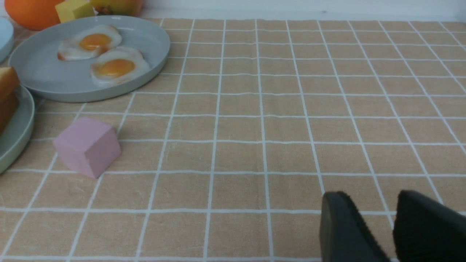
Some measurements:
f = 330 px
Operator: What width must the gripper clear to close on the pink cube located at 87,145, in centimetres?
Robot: 5.3 centimetres
